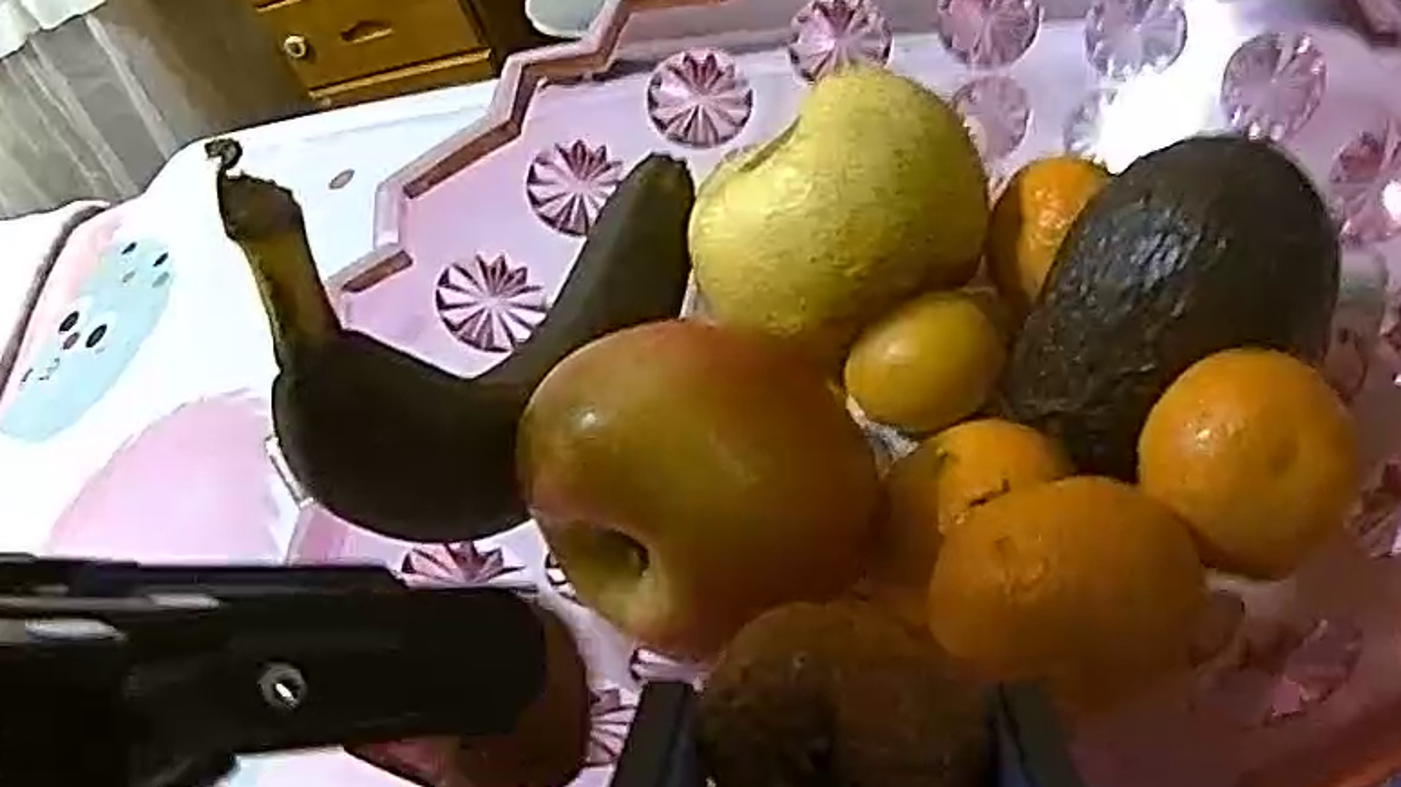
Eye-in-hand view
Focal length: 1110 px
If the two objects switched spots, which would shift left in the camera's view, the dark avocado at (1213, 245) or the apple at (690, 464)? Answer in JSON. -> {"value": "the dark avocado"}
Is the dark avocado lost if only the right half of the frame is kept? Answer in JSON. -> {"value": "no"}
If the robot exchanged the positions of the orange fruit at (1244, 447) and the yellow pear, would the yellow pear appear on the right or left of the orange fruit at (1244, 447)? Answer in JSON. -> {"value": "right"}
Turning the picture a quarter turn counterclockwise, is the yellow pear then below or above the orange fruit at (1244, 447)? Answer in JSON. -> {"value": "below"}
